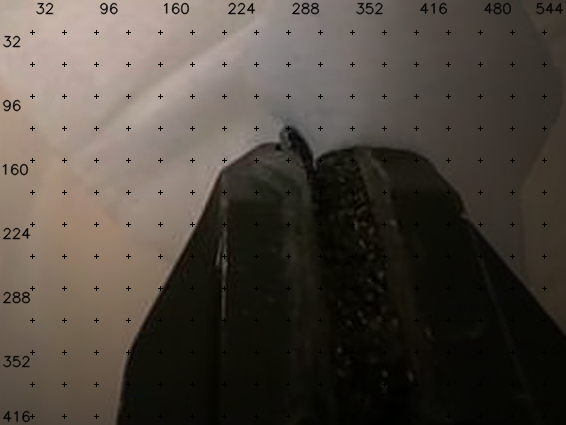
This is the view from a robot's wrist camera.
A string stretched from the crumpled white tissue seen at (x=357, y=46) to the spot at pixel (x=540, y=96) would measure 5 cm.
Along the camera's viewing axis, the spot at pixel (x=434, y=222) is 8 cm out.
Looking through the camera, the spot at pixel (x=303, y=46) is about 10 cm away.
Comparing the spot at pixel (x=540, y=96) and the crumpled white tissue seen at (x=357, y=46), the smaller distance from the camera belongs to the crumpled white tissue seen at (x=357, y=46).
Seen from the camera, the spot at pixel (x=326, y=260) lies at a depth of 7 cm.
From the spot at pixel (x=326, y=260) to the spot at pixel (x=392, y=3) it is 5 cm.
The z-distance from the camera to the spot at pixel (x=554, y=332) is 7 cm.
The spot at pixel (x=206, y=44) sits 12 cm from the camera.
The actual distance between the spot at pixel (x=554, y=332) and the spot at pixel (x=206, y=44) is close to 7 cm.
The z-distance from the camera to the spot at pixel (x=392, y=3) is 11 cm.
